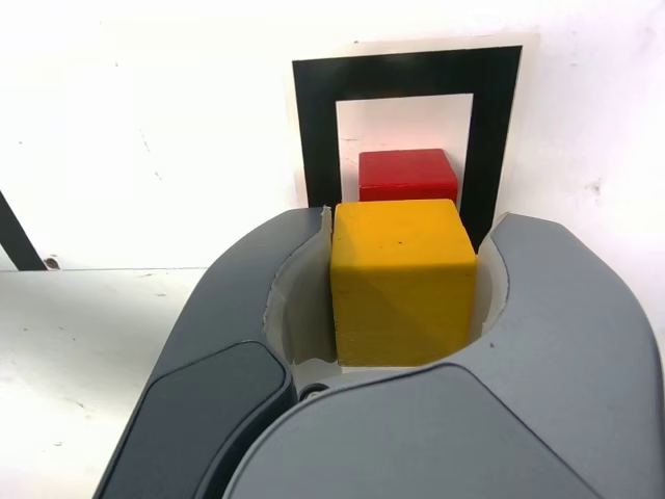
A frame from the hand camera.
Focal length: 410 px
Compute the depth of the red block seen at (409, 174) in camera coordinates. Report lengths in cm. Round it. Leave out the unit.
17
